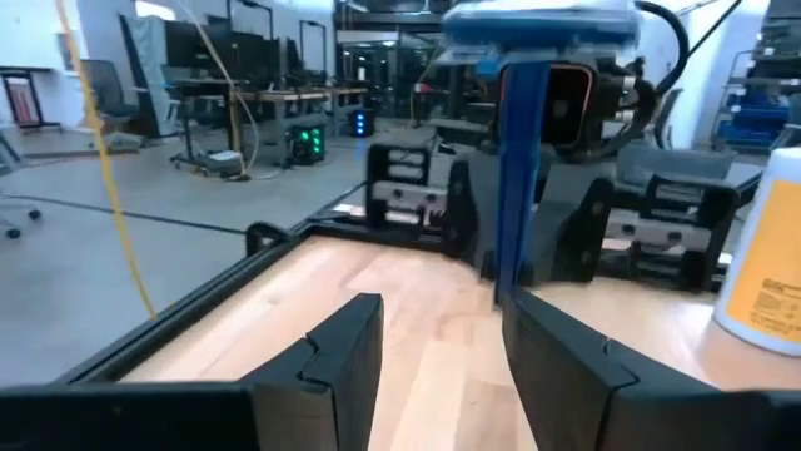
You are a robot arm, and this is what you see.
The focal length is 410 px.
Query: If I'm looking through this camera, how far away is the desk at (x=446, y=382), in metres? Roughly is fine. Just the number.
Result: 0.38
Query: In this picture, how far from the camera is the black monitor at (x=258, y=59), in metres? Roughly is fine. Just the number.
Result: 4.46
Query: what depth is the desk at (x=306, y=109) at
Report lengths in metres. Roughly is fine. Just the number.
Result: 5.20
